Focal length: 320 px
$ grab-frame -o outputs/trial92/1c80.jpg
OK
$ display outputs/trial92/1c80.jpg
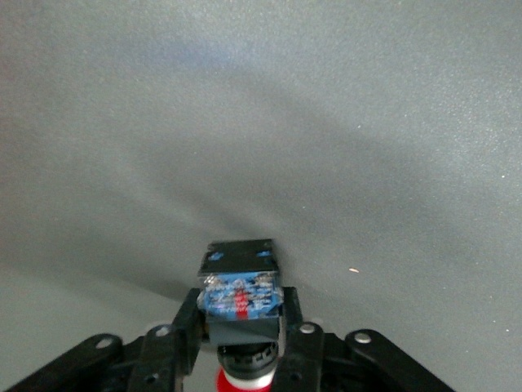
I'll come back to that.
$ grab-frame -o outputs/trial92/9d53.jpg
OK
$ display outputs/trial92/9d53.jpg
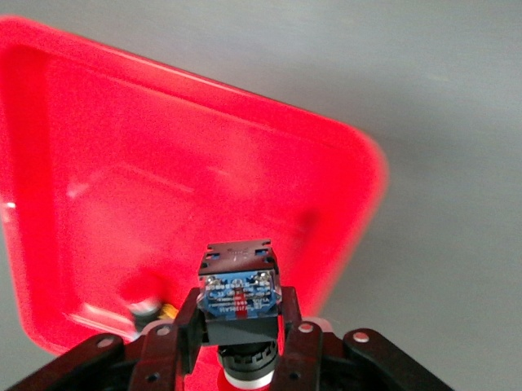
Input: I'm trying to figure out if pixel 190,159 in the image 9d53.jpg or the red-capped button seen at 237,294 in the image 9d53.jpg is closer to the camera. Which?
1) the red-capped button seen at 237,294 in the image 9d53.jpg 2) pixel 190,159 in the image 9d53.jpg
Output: 1
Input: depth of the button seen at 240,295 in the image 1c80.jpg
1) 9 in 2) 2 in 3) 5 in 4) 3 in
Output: 3
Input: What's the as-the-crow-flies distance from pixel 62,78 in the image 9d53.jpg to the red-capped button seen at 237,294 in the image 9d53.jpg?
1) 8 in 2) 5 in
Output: 1
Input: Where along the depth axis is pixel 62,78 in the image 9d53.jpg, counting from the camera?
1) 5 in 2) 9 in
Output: 2
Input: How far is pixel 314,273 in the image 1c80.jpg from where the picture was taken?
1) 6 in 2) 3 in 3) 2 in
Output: 1
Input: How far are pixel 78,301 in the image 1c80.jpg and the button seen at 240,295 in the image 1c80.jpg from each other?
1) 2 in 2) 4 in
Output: 2
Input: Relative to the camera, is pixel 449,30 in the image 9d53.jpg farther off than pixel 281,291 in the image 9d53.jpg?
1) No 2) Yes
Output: 2
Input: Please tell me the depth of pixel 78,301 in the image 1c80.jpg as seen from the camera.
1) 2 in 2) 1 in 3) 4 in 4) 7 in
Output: 4
